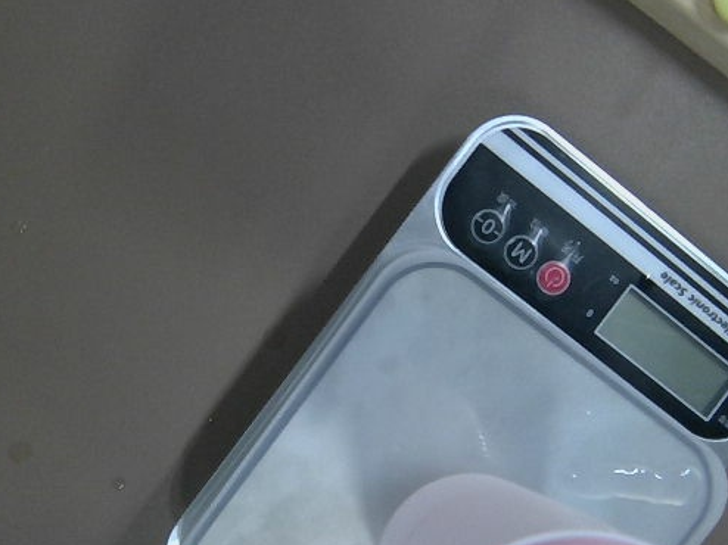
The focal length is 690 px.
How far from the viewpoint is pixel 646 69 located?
0.260 metres

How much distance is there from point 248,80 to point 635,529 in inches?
8.07

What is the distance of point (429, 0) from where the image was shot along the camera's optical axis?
251 mm

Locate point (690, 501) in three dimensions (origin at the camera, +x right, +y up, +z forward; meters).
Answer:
(0.111, -0.078, 0.233)

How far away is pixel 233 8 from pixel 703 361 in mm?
208

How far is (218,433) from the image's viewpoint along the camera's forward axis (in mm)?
251

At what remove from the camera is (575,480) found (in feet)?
0.745

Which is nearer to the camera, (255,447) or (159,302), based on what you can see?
(255,447)

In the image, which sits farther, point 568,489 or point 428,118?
point 428,118

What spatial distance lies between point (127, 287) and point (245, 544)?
9.9 cm

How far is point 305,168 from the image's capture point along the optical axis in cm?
24.9

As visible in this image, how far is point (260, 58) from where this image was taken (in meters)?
0.246

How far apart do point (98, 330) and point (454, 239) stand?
132 millimetres

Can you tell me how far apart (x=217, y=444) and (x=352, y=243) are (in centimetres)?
9.0

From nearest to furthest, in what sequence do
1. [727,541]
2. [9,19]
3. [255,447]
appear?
1. [255,447]
2. [9,19]
3. [727,541]

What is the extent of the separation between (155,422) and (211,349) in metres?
0.034

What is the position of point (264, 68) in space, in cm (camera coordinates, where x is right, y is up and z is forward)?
(-3.5, 7.2, 24.6)

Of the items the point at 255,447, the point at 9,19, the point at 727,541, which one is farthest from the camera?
the point at 727,541

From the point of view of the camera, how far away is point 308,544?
219mm

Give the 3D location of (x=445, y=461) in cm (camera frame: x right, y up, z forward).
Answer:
(2.7, -6.2, 22.2)

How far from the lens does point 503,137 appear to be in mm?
233

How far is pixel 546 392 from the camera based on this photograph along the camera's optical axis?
0.225 metres

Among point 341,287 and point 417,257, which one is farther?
point 341,287
